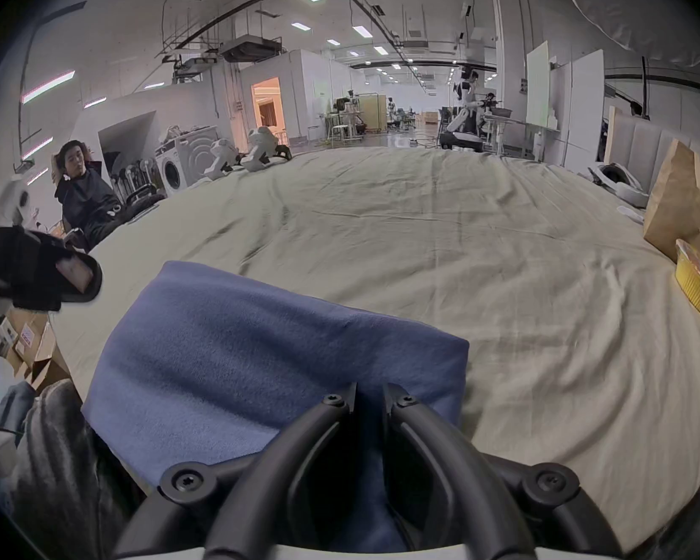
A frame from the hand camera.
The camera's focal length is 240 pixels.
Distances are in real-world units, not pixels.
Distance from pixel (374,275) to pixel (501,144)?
Estimated: 4126 millimetres.
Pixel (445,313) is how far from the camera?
Roughly 175 millimetres.
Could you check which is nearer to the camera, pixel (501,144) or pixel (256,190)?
Pixel (256,190), I think.
